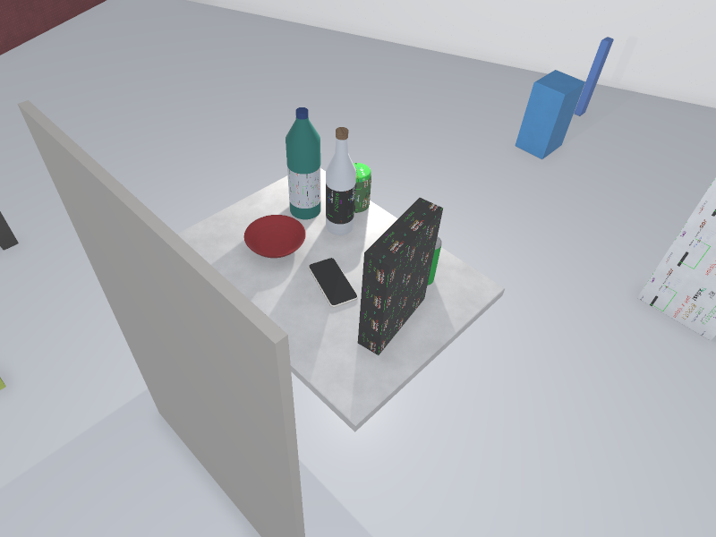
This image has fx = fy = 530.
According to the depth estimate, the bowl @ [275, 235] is 1.43 m from the camera.
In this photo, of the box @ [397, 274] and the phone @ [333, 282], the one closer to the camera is the box.
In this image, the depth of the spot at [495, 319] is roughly 2.17 m.
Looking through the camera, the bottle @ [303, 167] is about 1.36 m away.
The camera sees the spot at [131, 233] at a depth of 0.87 m.
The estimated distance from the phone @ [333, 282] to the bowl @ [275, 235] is 0.23 m.
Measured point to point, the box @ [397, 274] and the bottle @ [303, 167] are 0.47 m apart.
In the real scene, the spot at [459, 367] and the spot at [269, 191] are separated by 0.98 m, point to point.
